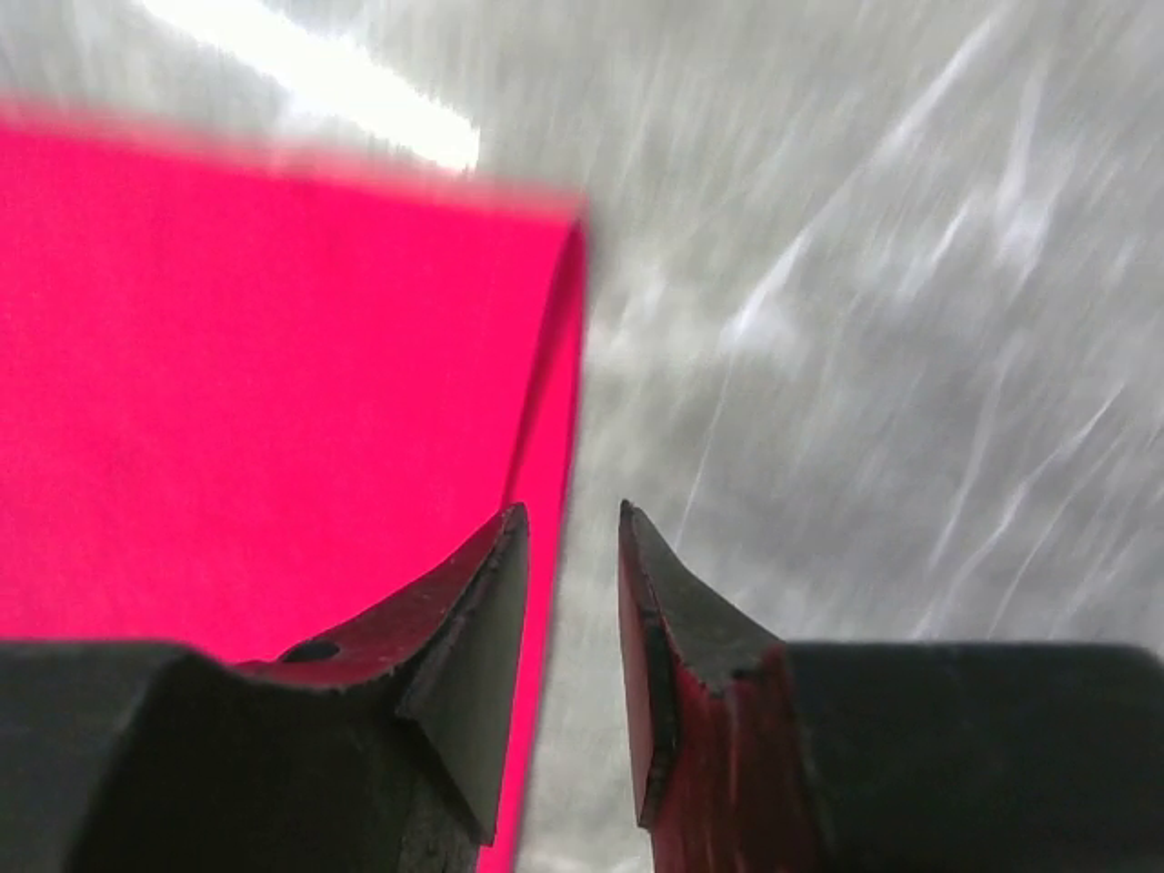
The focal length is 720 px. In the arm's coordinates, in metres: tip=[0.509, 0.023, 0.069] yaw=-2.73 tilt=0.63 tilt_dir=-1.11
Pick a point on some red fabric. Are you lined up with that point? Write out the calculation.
Red fabric: pixel (280, 382)
Going straight down, the gripper lands at: (585, 453)
Offset right in the picture ~ -0.084 m
Offset up in the picture ~ 0.020 m
Picture right, in the arm's axes = (cos(yaw), sin(yaw)) = (cos(-2.73), sin(-2.73)) = (-0.916, -0.400)
Picture up, in the arm's axes = (-sin(yaw), cos(yaw)) = (0.400, -0.916)
Move = offset right * picture right + offset up * picture up = -0.084 * (-0.916, -0.400) + 0.020 * (0.400, -0.916) = (0.085, 0.015) m
Goal = tip + move = (0.509, 0.023) + (0.085, 0.015) = (0.594, 0.038) m
Length of the move = sqrt(0.085**2 + 0.015**2) = 0.086 m
Lined up (within 0.02 m)? 0.086 >= 0.02, so no
